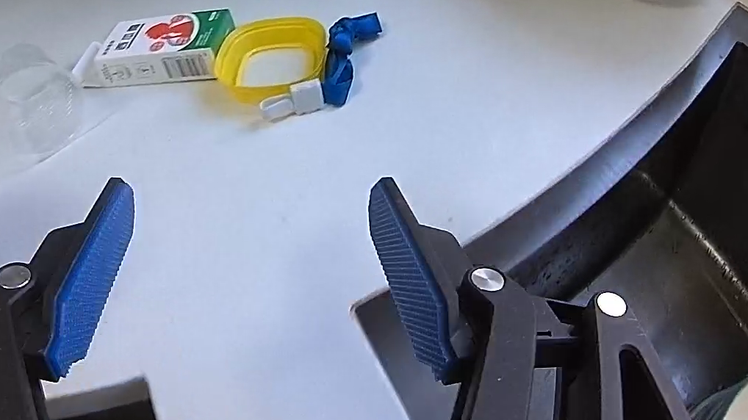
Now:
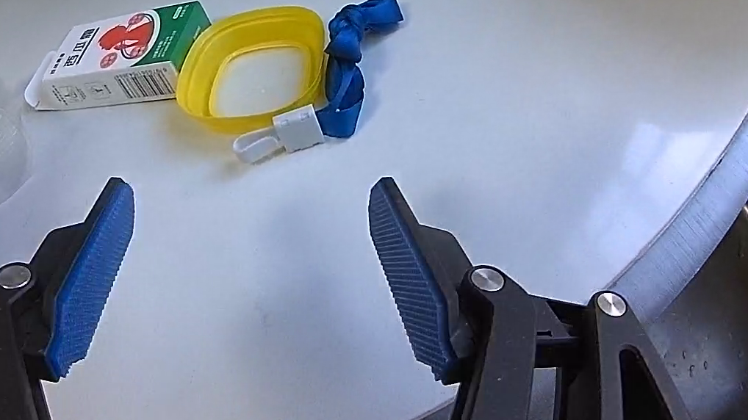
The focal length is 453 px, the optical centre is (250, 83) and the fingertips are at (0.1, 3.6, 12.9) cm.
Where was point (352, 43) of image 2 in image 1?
[346, 41]
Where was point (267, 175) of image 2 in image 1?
[282, 130]
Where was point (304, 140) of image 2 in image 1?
[310, 105]
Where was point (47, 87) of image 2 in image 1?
[97, 66]
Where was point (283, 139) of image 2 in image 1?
[296, 103]
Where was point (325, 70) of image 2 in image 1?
[326, 59]
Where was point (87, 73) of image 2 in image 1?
[137, 54]
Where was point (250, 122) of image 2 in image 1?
[271, 90]
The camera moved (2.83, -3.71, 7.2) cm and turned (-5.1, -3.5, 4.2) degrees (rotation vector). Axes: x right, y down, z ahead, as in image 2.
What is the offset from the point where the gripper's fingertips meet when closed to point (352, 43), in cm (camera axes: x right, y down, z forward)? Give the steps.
Same point in image 1: (346, 41)
Lens distortion: small
Without the rotation = (346, 41) rotated by (5.1, 3.5, -4.2) degrees = (372, -9)
Disparity in y = -9 − 43 = -52 px
Pixels from centre = -9 − 83 = -92 px
Depth = (focal length × move down − pixels from centre × move ahead) / disparity = (453 × (-3.71) − (-92) × 7.2) / (-52) = (-1680.63 − (-662.4)) / (-52) = -1018.23 / (-52) = 19.6 cm
Right of the camera = (x − centre x) × depth / focal length = (352 − 250) × 19.6 / 453 = 4.4 cm
Down from the camera = (y − centre y) × depth / focal length = (43 − 83) × 19.6 / 453 = -1.7 cm
Offset = (right, down, depth) − fingertips = (4.4, -1.7, 19.6) − (0.1, 3.6, 12.9) = (4.3, -5.3, 6.7) cm
Between the fingers? no
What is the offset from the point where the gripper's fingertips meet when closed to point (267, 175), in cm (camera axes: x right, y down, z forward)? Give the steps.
Same point in image 1: (282, 130)
Lens distortion: small
Without the rotation = (282, 130) rotated by (5.1, 3.5, -4.2) degrees = (312, 86)
Disparity in y = 86 − 175 = -89 px
Pixels from centre = 86 − 83 = 3 px
Depth = (focal length × move down − pixels from centre × move ahead) / disparity = (453 × (-3.71) − 3 × 7.2) / (-89) = (-1680.63 − 21.6) / (-89) = -1702.23 / (-89) = 19.1 cm
Right of the camera = (x − centre x) × depth / focal length = (267 − 250) × 19.1 / 453 = 0.7 cm
Down from the camera = (y − centre y) × depth / focal length = (175 − 83) × 19.1 / 453 = 3.9 cm
Offset = (right, down, depth) − fingertips = (0.7, 3.9, 19.1) − (0.1, 3.6, 12.9) = (0.6, 0.3, 6.2) cm
Between the fingers? no
